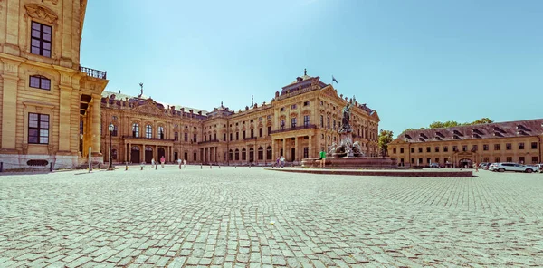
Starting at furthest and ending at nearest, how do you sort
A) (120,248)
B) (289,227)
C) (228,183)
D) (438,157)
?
(438,157) → (228,183) → (289,227) → (120,248)

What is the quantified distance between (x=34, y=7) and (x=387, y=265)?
26.7 metres

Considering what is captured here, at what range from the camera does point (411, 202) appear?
6.18 m

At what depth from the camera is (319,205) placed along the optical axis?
5.67 m

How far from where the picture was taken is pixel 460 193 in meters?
8.10

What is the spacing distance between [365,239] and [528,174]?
30.6 m

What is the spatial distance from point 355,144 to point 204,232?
2234 centimetres

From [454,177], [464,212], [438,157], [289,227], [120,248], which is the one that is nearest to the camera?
[120,248]

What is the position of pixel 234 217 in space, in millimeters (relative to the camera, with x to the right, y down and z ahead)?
(-640, 1461, 4410)

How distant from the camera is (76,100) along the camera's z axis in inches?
798

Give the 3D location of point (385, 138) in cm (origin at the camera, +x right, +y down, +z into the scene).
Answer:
(3554, 156, 7906)

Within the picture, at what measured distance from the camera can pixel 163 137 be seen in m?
58.1

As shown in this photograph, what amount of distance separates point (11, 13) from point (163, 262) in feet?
80.7

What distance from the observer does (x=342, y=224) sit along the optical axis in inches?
157

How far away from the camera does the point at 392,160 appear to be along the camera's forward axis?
72.6 ft

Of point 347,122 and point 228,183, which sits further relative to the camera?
point 347,122

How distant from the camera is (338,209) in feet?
17.0

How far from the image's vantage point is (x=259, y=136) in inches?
2124

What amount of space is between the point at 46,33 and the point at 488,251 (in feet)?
89.4

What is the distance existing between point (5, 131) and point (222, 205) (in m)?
20.3

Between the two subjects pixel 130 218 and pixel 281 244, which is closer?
pixel 281 244

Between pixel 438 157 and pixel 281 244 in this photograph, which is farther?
pixel 438 157

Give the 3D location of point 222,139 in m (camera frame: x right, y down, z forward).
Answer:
(-11.96, 1.43, 61.25)
